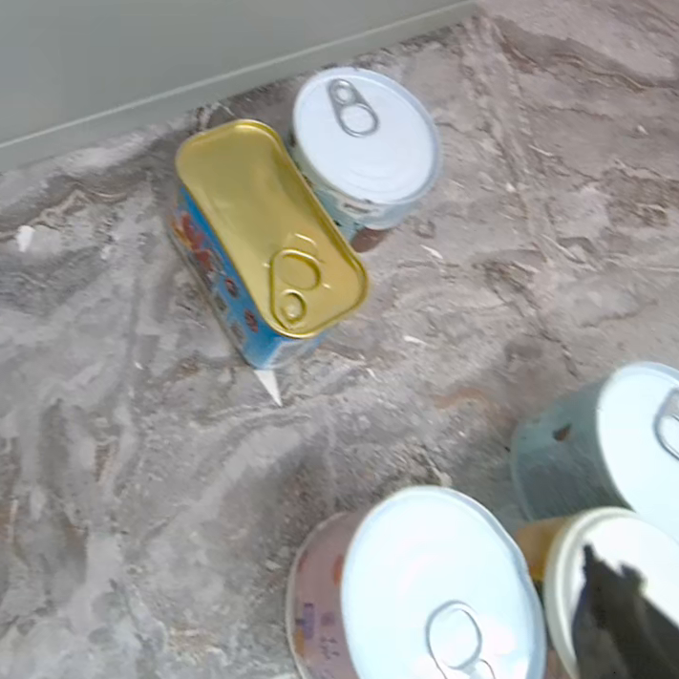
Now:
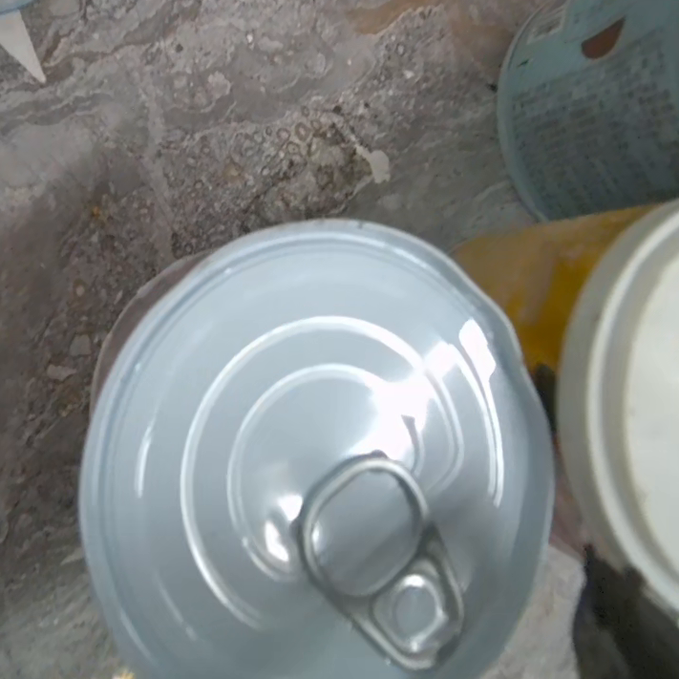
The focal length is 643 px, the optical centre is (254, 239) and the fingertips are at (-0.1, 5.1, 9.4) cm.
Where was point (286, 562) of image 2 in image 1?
[423, 644]
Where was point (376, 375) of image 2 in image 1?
[461, 564]
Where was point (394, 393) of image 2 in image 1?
[468, 574]
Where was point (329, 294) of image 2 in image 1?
[444, 520]
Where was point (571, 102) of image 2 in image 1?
[549, 462]
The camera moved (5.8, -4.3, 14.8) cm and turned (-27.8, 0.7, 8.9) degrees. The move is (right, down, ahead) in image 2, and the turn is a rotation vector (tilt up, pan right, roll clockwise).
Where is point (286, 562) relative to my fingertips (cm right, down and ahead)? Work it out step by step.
In image 1: (423, 644)
Lens distortion: small, but non-square pixels can throw off triangulation
Depth by eye: about 9.6 cm
Right of the camera: about 0.5 cm
Down from the camera: about 4.5 cm
From the fingertips = (right, down, depth) - fingertips = (0.5, 4.5, 9.6) - (-0.1, 5.1, 9.4) = (0.6, -0.6, 0.2) cm
Between the fingers? yes
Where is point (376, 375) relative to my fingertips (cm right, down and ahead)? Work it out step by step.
In image 1: (461, 564)
Lens distortion: small, but non-square pixels can throw off triangulation
Depth by eye: about 9.9 cm
Right of the camera = (x - centre x) * depth / focal length = (376 - 254) * 9.9 / 643 = 1.9 cm
Down from the camera = (y - centre y) * depth / focal length = (375 - 239) * 9.9 / 643 = 2.1 cm
From the fingertips = (right, down, depth) - fingertips = (1.9, 2.1, 9.9) - (-0.1, 5.1, 9.4) = (2.0, -3.0, 0.5) cm
Between the fingers? no
